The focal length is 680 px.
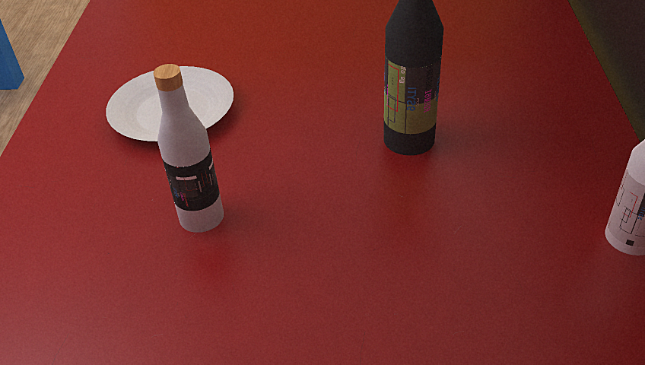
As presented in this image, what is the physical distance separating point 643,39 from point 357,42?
1.537 feet

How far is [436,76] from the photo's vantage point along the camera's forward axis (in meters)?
0.91

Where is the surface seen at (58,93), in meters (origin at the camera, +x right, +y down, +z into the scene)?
(-0.448, -0.152, 1.150)

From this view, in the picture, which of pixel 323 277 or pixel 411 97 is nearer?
pixel 323 277

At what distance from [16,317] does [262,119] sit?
0.46m

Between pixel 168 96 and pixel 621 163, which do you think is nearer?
pixel 168 96

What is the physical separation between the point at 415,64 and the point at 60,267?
523 millimetres

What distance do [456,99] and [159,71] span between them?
510 millimetres

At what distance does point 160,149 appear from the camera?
0.81 meters

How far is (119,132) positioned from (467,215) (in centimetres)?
52.8

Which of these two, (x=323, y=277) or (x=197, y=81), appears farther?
(x=197, y=81)

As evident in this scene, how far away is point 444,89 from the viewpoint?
3.619ft

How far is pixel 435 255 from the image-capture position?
0.84 metres

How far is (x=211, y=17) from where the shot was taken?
131.8cm

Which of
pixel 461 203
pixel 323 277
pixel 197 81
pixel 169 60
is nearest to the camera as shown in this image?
pixel 323 277

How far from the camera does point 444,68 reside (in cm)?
114.9

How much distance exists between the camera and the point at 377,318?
0.78 m

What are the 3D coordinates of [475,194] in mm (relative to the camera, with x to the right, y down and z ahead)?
(208, 16, 920)

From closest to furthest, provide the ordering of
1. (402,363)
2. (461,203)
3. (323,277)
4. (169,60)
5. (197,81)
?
(402,363) < (323,277) < (461,203) < (197,81) < (169,60)

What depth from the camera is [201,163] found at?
82.4 cm

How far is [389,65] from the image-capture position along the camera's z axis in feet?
2.97

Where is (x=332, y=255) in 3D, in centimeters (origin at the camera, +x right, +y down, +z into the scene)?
(1.3, 9.1, 85.2)

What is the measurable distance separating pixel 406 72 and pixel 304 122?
0.724 feet
